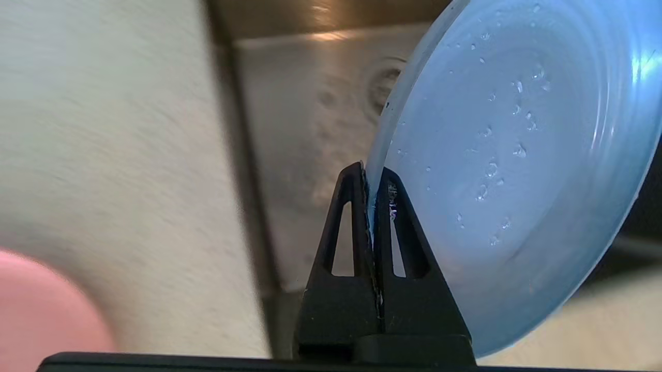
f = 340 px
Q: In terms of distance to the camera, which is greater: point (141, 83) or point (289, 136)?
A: Point (289, 136).
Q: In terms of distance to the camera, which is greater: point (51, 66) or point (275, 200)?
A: Point (275, 200).
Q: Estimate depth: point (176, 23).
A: 273 mm.
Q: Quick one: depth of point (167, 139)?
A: 275 mm.
